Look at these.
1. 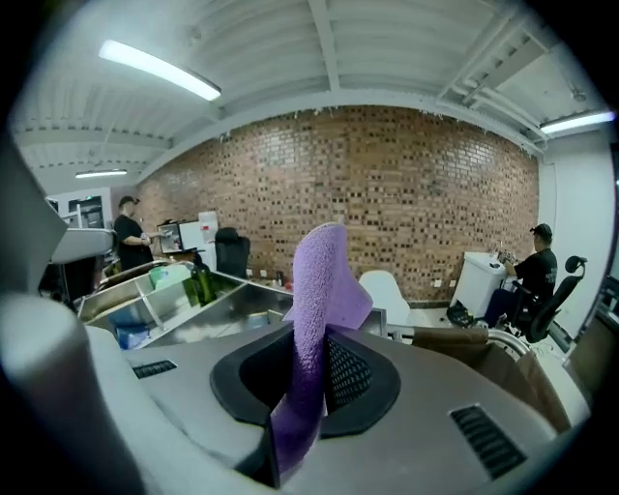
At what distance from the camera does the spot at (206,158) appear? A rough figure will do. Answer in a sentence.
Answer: I'd estimate 8 ft.
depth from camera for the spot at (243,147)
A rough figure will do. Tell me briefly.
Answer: Approximately 7 ft.
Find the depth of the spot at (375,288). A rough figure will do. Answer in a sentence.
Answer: I'd estimate 6 ft.
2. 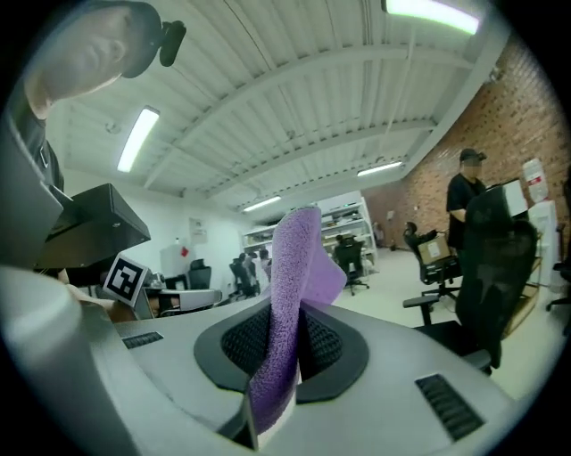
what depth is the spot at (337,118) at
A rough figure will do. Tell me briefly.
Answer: Estimated at 8 ft.
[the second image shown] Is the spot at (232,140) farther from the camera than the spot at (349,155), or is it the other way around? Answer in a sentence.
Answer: The spot at (349,155) is the farther one.
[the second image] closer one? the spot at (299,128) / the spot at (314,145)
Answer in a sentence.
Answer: Pretty sure it's the spot at (299,128).
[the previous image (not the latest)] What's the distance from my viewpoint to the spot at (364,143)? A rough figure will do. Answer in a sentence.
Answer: It's 6 ft away.
